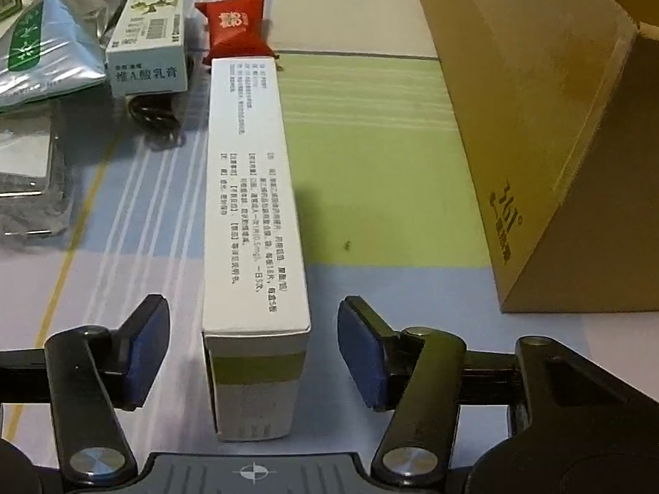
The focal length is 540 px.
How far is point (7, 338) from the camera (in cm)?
19.1
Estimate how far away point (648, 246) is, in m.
0.161
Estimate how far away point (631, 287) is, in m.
0.180
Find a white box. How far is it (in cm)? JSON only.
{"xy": [256, 305], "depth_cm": 11.0}
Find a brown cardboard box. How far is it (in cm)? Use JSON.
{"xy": [632, 80], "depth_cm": 11.9}
